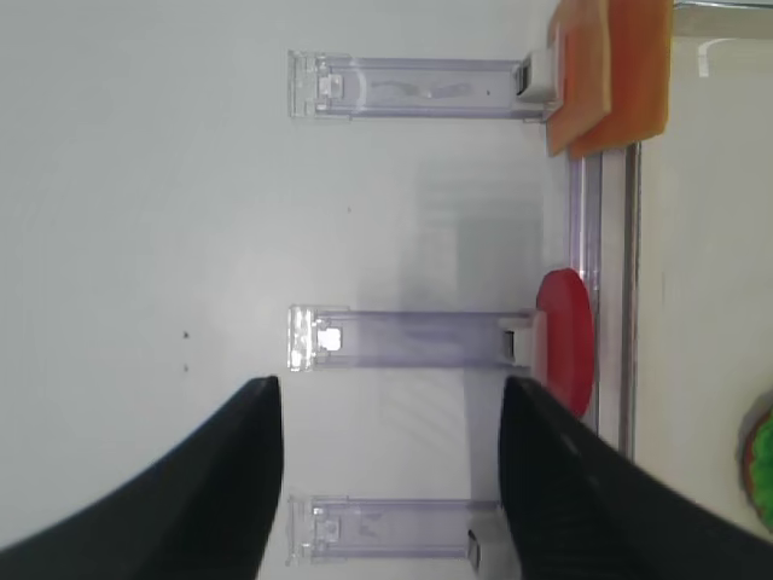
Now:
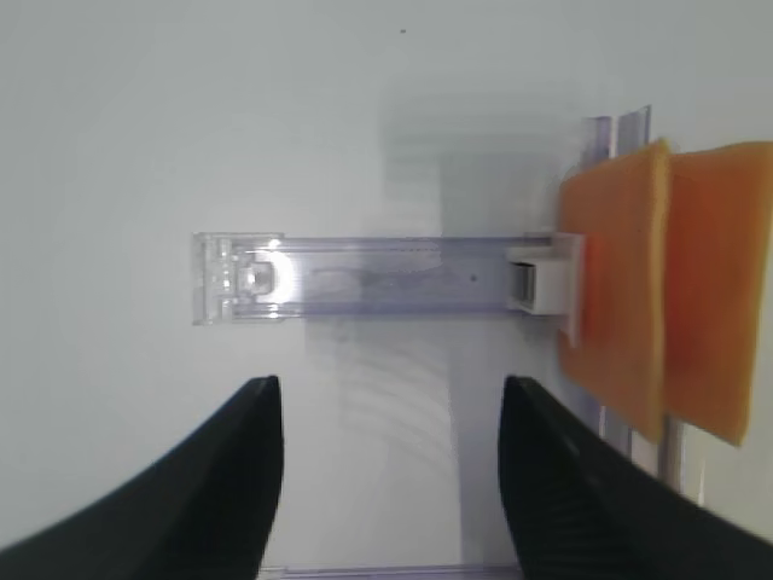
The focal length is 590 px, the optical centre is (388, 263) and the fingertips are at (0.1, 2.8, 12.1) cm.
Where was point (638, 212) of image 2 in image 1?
out of view
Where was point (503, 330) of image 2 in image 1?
[509, 134]
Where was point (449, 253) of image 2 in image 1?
[471, 73]
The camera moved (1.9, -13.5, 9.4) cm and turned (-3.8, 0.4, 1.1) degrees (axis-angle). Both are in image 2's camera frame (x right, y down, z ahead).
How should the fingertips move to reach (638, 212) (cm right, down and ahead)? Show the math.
Same point in image 1: out of view, so can't triangulate
Estimated depth ≈ 17.1 cm
Right of the camera = (x - centre x) × depth / focal length = (638 - 388) × 17.1 / 590 = 7.2 cm
Down from the camera = (y - centre y) × depth / focal length = (212 - 263) × 17.1 / 590 = -1.5 cm
From the fingertips = (right, down, depth) - fingertips = (7.2, -1.5, 17.1) - (0.1, 2.8, 12.1) = (7.1, -4.3, 5.0) cm
If I closed now, would that point be between the fingertips? no
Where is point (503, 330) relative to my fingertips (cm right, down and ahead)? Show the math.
Same point in image 1: (509, 134)
Lens distortion: small
Without the rotation = (509, 134) rotated by (3.8, -0.4, -1.1) degrees = (504, 90)
Shift in y = 90 - 330 = -240 px
Pixels from centre = 90 - 263 = -173 px
Depth = (focal length × move down - pixels from centre × move ahead) / shift = (590 × (-13.5) - (-173) × 9.4) / (-240) = (-7965 - (-1626.2)) / (-240) = -6338.8 / (-240) = 26.4 cm
Right of the camera = (x - centre x) × depth / focal length = (503 - 388) × 26.4 / 590 = 5.1 cm
Down from the camera = (y - centre y) × depth / focal length = (330 - 263) × 26.4 / 590 = 3.0 cm
From the fingertips = (right, down, depth) - fingertips = (5.1, 3.0, 26.4) - (0.1, 2.8, 12.1) = (5.0, 0.2, 14.3) cm
If I closed now, would that point be between the fingertips? no
